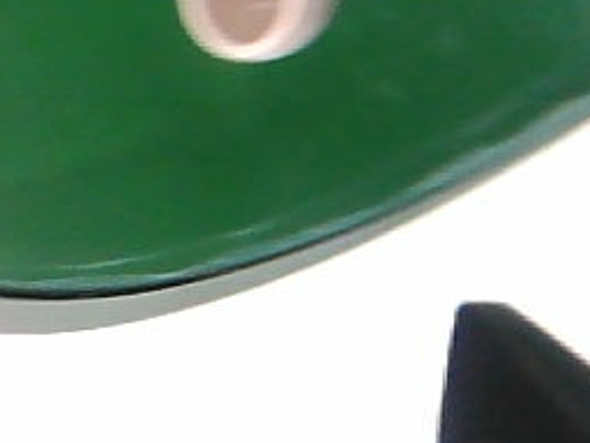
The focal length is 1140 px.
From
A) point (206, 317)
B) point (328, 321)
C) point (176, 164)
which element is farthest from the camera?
point (176, 164)

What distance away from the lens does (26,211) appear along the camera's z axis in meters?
0.493

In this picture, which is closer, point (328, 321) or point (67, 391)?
point (328, 321)

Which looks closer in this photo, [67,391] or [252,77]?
[252,77]

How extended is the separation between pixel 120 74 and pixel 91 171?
53mm

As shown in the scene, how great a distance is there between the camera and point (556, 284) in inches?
11.39

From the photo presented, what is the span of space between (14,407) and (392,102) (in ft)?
0.749

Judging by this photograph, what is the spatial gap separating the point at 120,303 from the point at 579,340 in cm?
18.8

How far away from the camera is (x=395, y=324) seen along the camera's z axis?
1.048 feet

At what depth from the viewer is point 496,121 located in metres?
0.316

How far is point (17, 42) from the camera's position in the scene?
447 mm

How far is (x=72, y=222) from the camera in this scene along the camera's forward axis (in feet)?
1.549

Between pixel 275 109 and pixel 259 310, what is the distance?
0.066m

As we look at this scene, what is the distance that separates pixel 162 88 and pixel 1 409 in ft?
0.556

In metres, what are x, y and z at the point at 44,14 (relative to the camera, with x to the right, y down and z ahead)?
(-0.096, -0.079, 0.428)

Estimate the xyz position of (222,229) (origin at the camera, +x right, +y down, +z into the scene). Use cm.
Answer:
(-2.6, 0.3, 40.9)

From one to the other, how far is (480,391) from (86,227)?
358mm

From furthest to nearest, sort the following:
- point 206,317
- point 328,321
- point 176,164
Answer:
point 176,164 > point 206,317 > point 328,321

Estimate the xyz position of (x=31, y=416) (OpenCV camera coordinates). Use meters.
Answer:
(-0.108, 0.080, 0.466)

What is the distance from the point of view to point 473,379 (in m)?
0.138

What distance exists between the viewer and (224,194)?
0.401 meters

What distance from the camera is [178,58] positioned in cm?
38.9
